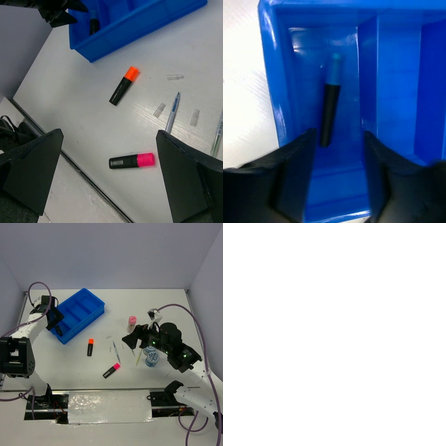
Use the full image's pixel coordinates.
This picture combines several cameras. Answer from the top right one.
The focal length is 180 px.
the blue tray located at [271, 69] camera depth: 5 in
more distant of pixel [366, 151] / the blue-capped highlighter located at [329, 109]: The blue-capped highlighter located at [329, 109]
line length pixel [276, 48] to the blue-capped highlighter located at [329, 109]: 4 in
